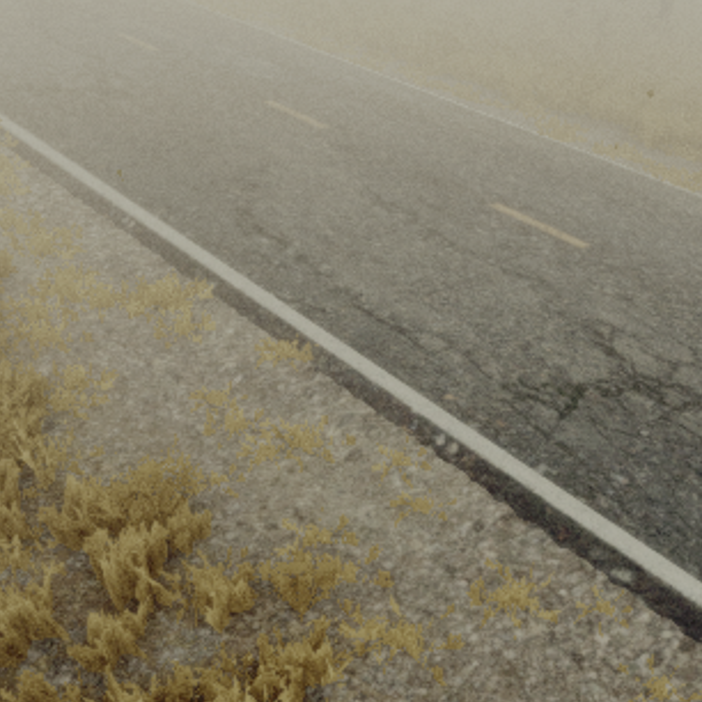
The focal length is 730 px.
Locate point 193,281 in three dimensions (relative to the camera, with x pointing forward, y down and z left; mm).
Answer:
(7930, -594, 1457)

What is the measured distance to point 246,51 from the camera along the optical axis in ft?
53.4

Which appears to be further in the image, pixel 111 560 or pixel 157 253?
pixel 157 253

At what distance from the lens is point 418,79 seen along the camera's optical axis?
16.6 m

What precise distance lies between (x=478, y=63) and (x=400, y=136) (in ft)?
20.2

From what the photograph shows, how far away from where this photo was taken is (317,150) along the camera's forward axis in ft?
36.4

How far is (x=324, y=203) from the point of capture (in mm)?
9418

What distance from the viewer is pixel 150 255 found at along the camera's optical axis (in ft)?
27.6

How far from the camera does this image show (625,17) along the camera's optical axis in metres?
25.8

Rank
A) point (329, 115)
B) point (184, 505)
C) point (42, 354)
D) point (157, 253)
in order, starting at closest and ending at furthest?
point (184, 505) → point (42, 354) → point (157, 253) → point (329, 115)

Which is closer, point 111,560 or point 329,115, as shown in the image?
point 111,560

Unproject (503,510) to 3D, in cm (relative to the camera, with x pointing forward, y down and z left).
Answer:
(495, 111, -106)

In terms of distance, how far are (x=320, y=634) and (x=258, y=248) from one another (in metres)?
5.16

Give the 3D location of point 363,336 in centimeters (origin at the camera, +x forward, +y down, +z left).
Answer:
(681, -9, -15)

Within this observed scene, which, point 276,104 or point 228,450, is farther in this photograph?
point 276,104

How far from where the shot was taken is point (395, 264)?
8021 mm

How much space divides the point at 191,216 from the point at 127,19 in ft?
34.3

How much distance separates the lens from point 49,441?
5.44m

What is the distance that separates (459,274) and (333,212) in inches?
78.4

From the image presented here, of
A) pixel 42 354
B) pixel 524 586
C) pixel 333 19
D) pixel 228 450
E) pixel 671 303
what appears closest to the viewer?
pixel 524 586

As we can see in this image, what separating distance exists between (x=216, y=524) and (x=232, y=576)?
0.71 metres

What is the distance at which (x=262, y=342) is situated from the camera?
693 centimetres

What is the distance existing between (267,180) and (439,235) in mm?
2469
